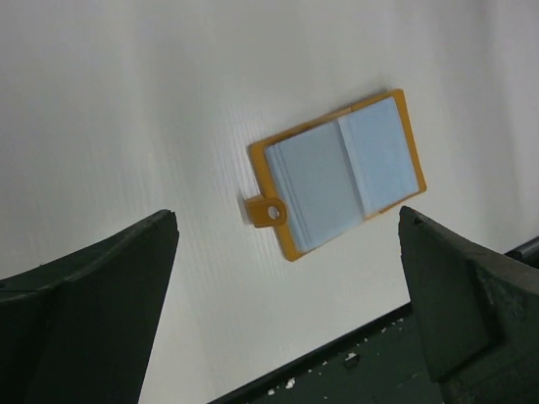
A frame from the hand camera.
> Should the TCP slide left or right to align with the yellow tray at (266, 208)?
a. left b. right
a
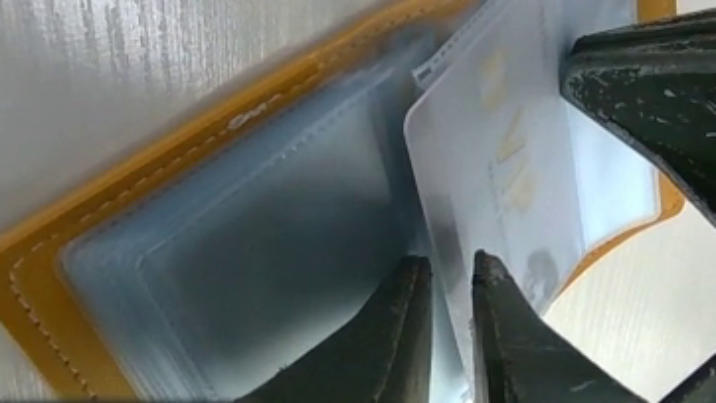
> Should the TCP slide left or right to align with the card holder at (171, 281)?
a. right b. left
b
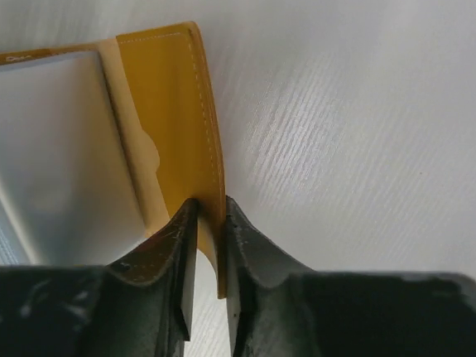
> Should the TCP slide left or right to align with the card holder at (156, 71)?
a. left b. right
a
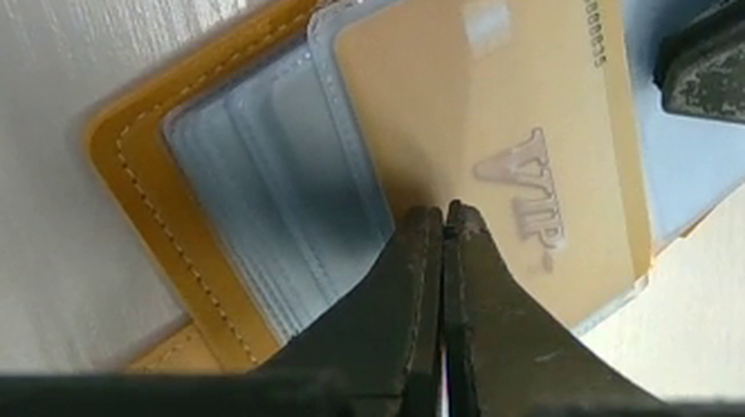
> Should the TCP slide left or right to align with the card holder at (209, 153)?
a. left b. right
a
